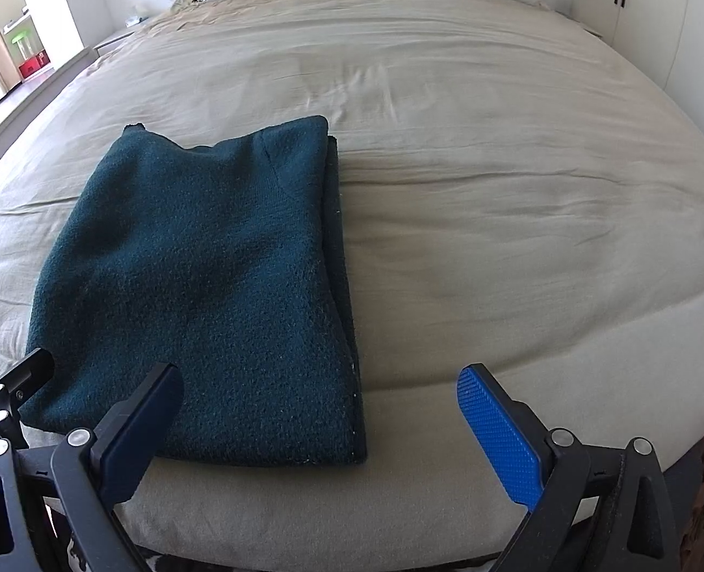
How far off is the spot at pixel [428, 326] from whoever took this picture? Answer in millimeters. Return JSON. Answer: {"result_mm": 195}
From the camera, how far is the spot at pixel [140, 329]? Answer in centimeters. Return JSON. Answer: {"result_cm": 16.0}
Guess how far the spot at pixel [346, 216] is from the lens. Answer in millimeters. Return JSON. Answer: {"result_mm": 239}
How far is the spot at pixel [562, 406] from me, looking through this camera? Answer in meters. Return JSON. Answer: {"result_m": 0.166}
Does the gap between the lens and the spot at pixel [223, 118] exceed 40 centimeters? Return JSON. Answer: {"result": false}
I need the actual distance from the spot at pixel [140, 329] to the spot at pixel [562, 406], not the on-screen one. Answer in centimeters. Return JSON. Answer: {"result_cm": 25.1}
